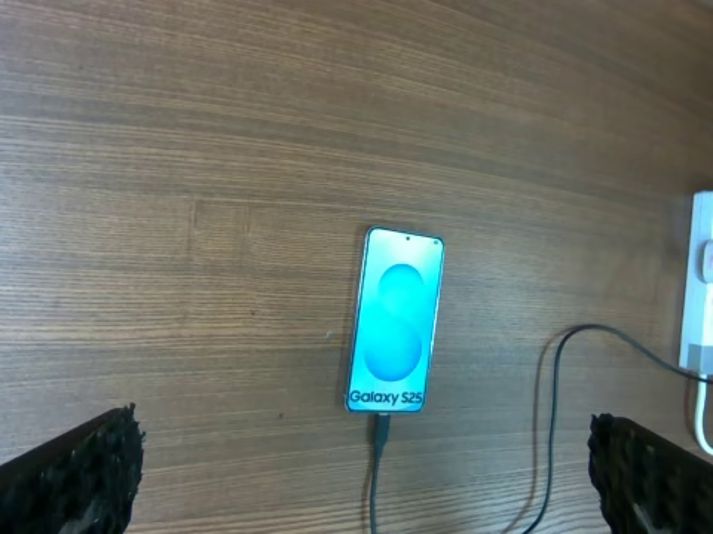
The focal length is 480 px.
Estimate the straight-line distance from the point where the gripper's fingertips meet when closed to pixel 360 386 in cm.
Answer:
28.9

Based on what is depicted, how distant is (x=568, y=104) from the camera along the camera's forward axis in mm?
461

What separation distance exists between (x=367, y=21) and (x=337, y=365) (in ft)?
0.90

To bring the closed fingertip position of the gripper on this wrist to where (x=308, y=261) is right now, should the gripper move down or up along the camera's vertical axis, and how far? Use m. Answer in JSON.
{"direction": "up", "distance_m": 0.038}

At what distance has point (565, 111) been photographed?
0.46 metres

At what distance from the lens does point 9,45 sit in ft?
0.97

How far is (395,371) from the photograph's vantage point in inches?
15.23

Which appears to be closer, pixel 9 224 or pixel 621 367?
pixel 9 224

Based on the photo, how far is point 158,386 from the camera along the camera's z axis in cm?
33.0

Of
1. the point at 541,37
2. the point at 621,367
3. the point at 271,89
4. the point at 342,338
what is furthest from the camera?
the point at 621,367

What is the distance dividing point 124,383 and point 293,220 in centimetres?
16.0

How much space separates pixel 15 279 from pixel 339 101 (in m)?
0.25

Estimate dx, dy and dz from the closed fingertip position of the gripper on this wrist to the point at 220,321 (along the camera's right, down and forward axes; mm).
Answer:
(-99, 4, 249)

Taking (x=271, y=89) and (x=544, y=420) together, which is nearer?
(x=271, y=89)

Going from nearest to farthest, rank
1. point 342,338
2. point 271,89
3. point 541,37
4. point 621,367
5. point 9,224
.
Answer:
point 9,224
point 271,89
point 342,338
point 541,37
point 621,367

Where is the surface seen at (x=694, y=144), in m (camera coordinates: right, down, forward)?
(0.389, -0.141, 0.534)

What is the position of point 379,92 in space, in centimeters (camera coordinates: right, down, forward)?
(1.9, -14.0, 38.6)

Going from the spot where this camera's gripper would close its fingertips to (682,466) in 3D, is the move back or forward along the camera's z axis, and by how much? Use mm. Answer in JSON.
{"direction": "back", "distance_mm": 25}

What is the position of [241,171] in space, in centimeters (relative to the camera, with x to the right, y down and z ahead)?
(-8.2, -6.8, 34.8)

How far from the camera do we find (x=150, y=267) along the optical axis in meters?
0.33

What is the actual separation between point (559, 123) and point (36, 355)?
46.5cm

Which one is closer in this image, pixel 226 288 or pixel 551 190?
pixel 226 288

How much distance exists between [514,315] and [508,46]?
246 millimetres

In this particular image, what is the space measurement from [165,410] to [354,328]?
14.6 centimetres

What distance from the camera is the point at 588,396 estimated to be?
18.88 inches

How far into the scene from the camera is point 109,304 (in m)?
0.32

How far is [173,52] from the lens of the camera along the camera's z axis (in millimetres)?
329
